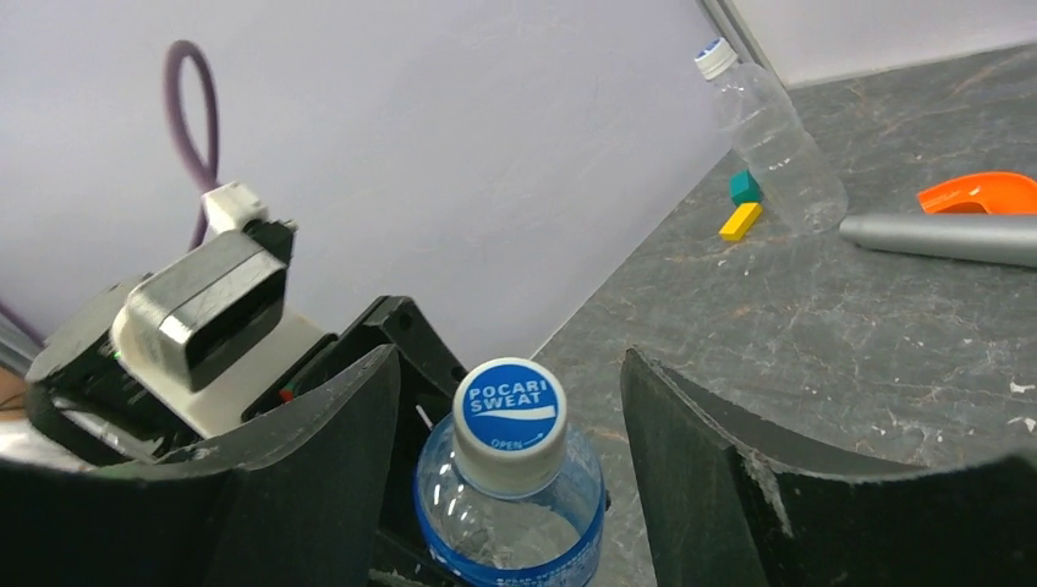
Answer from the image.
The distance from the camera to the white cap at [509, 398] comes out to thirteen centimetres.
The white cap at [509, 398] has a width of three centimetres.
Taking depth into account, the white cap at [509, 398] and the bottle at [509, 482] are two centimetres apart.
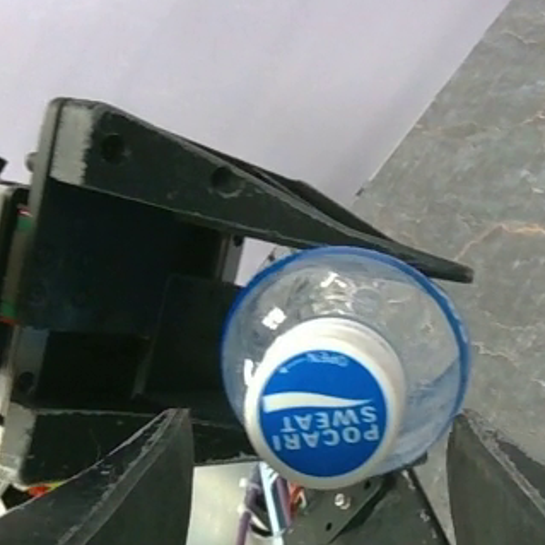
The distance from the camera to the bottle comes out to fourteen centimetres.
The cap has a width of three centimetres.
